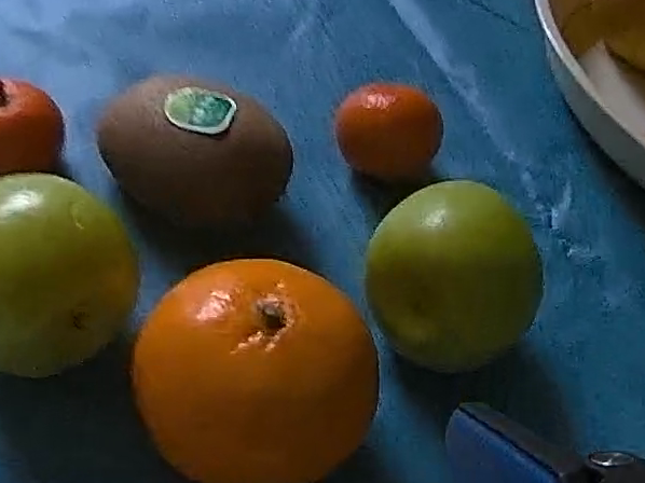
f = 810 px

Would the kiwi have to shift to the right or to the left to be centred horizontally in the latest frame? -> right
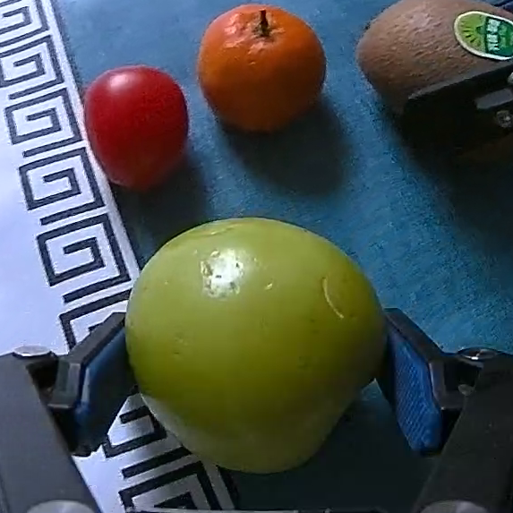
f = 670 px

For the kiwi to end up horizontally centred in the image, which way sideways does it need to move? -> left
